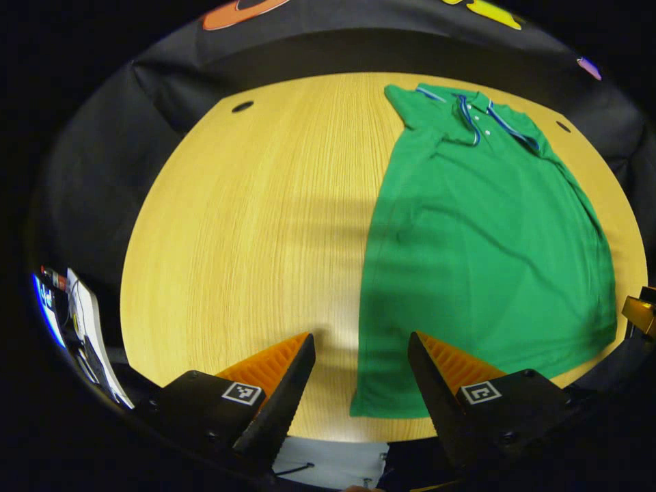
Prompt: Which lies at a shorter distance from the camera: the spot at x=180, y=236 or the spot at x=330, y=97?
[a] the spot at x=330, y=97
[b] the spot at x=180, y=236
Response: b

Prompt: Is the spot at x=201, y=210 further back in the scene than the spot at x=503, y=266?
[a] Yes
[b] No
Response: a

Prompt: the camera and the spot at x=277, y=263 less than 96 millimetres apart?
[a] No
[b] Yes
Response: a

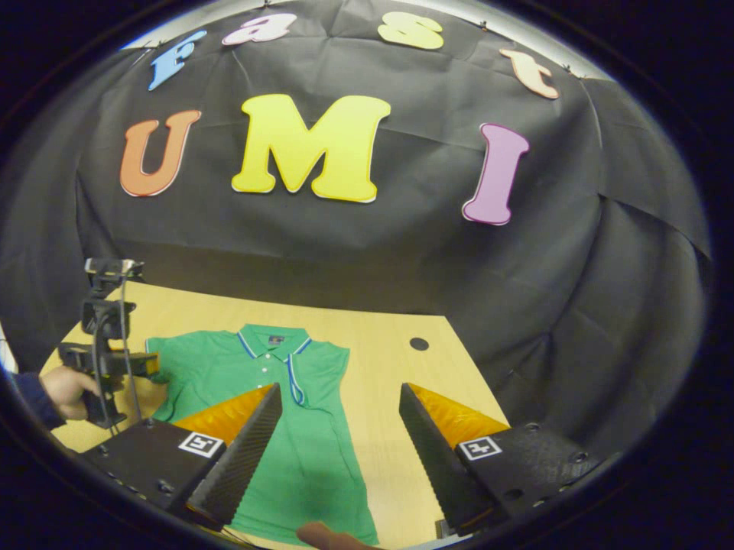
Prompt: Which lies at a shorter distance from the camera: the spot at x=401, y=187 or the spot at x=379, y=465?
[a] the spot at x=401, y=187
[b] the spot at x=379, y=465
Response: b

Prompt: the camera and the spot at x=180, y=291 less than 900 millimetres apart?
[a] Yes
[b] No
Response: a

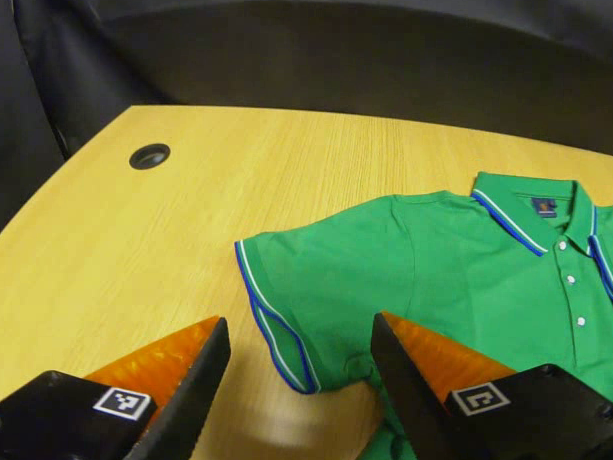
Prompt: Which lies at a shorter distance from the camera: the spot at x=210, y=239 or the spot at x=382, y=108?
[a] the spot at x=210, y=239
[b] the spot at x=382, y=108
Response: a

Prompt: the camera and the spot at x=268, y=267 less than 300 millimetres apart?
[a] Yes
[b] No
Response: a

